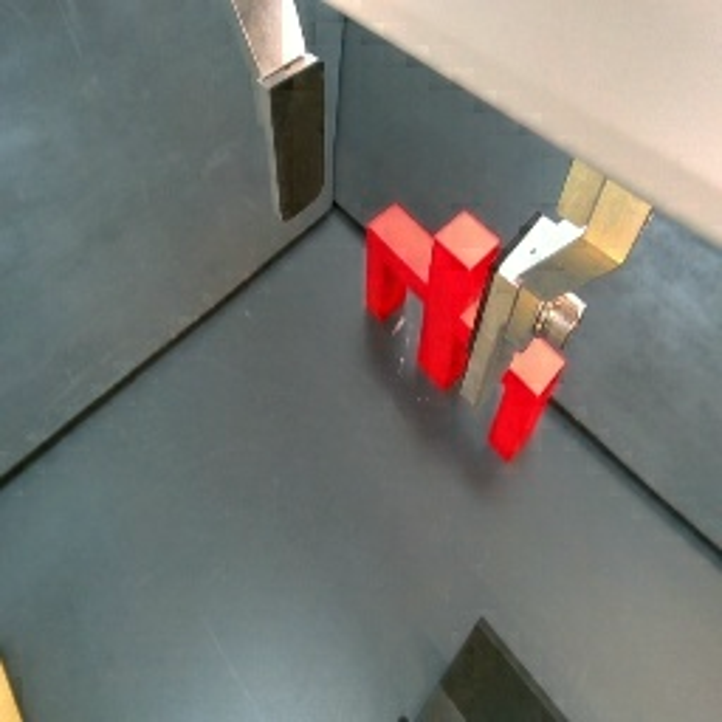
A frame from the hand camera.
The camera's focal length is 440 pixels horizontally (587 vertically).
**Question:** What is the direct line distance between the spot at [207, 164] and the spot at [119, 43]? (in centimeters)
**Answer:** ~8.6cm.

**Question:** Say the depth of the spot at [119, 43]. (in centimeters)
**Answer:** ~32.6cm.

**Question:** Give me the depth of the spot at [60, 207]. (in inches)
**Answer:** ~12.4in.

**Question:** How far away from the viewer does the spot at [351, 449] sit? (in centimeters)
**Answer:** ~32.6cm.

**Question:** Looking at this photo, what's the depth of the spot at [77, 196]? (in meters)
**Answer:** ~0.320m.

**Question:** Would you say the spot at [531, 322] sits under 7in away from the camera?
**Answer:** Yes.

